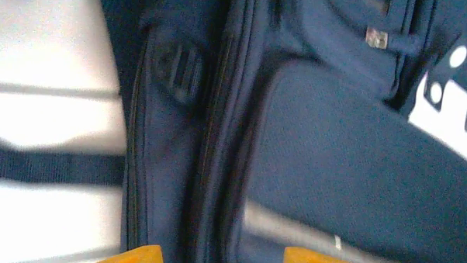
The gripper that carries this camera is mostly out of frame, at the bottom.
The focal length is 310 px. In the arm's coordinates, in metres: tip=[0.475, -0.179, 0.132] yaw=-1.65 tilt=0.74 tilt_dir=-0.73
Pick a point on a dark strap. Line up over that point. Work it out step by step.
Dark strap: at (48, 165)
Where the gripper would land: (149, 228)
Offset right in the picture ≈ -0.049 m
Offset up in the picture ≈ 0.034 m
Picture right, in the arm's axes = (cos(yaw), sin(yaw)) = (cos(-1.65), sin(-1.65)) = (-0.079, -0.997)
Picture up, in the arm's axes = (-sin(yaw), cos(yaw)) = (0.997, -0.079)
Move = offset right × picture right + offset up × picture up = -0.049 × (-0.079, -0.997) + 0.034 × (0.997, -0.079) = (0.038, 0.046) m
Goal = tip + move = (0.475, -0.179) + (0.038, 0.046) = (0.513, -0.133) m
Distance to move = √(0.038² + 0.046²) = 0.060 m
Lined up before the move (within 0.02 m)? 0.060 ≥ 0.02, so no
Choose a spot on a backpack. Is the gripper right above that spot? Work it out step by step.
Backpack: at (343, 164)
Where the gripper would land: (149, 228)
Offset right in the picture ≈ 0.121 m
Offset up in the picture ≈ 0.037 m
Picture right, in the arm's axes = (cos(yaw), sin(yaw)) = (cos(-1.65), sin(-1.65)) = (-0.079, -0.997)
Picture up, in the arm's axes = (-sin(yaw), cos(yaw)) = (0.997, -0.079)
Move = offset right × picture right + offset up × picture up = 0.121 × (-0.079, -0.997) + 0.037 × (0.997, -0.079) = (0.027, -0.124) m
Goal = tip + move = (0.475, -0.179) + (0.027, -0.124) = (0.502, -0.303) m
Distance to move = √(0.027² + (-0.124)²) = 0.127 m
Lined up (within 0.02 m)? 0.127 ≥ 0.02, so no
